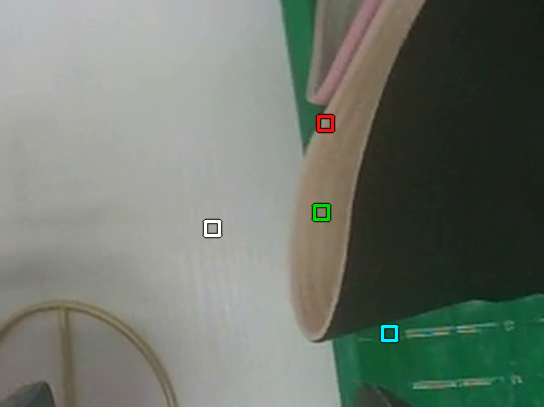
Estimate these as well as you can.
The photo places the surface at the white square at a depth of forty-three centimetres.
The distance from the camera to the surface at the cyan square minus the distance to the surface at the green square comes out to five centimetres.
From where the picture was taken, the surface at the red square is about thirty-three centimetres away.
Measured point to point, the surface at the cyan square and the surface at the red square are twelve centimetres apart.
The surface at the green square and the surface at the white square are eleven centimetres apart.
